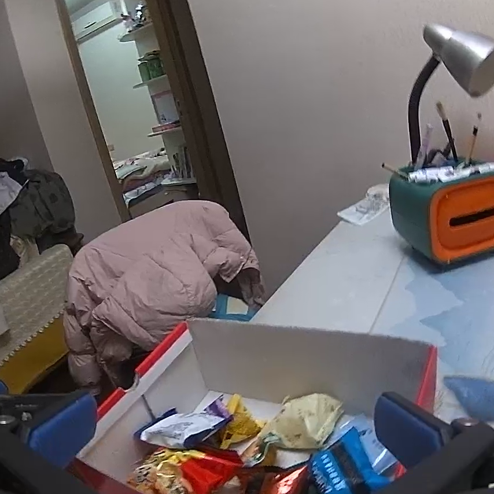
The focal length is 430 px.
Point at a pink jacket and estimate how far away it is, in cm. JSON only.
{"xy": [145, 275], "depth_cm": 108.3}
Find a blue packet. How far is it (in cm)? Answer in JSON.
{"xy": [344, 476], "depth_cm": 32.4}
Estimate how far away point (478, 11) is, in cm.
74.4
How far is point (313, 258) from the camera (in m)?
0.791
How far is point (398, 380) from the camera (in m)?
0.385
